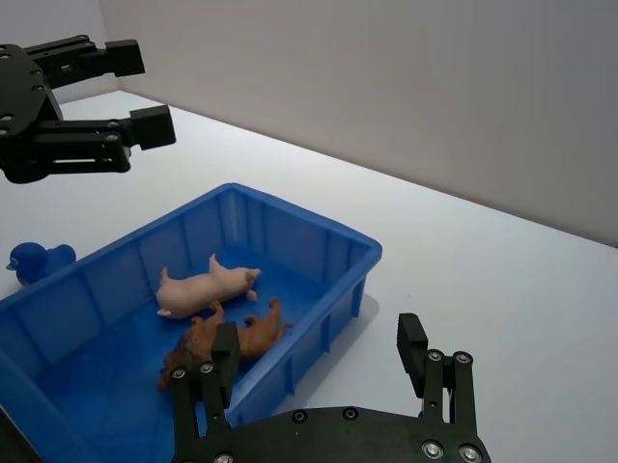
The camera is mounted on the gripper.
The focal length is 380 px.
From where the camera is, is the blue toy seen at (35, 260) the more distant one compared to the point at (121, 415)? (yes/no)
Yes
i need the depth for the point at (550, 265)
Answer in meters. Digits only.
0.411
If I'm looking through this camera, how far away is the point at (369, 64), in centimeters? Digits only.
51.8
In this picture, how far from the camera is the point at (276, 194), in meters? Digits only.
0.517
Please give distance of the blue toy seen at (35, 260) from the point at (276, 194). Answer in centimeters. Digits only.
28.1
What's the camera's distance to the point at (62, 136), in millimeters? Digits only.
167
